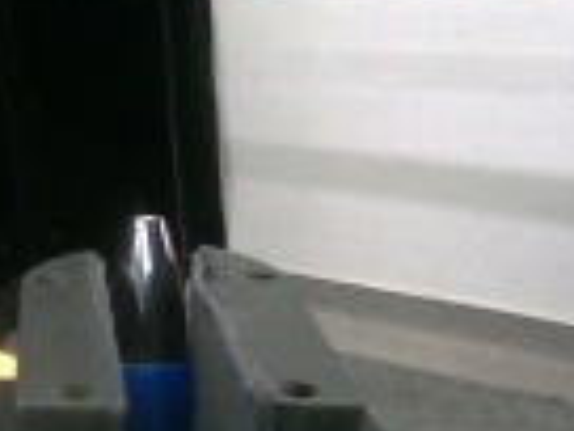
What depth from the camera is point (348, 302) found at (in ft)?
6.31

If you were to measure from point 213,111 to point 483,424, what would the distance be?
0.78 metres

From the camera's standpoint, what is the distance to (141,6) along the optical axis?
1317 mm

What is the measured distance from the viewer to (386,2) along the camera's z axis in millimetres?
1667

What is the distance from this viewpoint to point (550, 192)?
5.452ft

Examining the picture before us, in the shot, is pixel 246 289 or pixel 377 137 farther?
pixel 377 137

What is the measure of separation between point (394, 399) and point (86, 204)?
652 millimetres

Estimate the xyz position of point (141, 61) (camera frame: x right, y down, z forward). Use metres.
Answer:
(-0.213, -0.225, 1.347)

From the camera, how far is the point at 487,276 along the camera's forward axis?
69.64 inches

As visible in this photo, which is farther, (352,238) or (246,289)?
(352,238)

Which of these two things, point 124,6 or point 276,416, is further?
point 124,6

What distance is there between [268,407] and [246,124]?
1834 millimetres

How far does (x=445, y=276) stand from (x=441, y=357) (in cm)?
15.0

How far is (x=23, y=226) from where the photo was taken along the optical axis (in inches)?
58.38

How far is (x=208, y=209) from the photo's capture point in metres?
1.99

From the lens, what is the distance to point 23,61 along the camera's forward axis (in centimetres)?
141.0

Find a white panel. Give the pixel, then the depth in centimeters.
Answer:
(445,48), 165.1 centimeters

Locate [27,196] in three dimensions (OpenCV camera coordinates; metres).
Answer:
(-0.425, -0.034, 1.475)
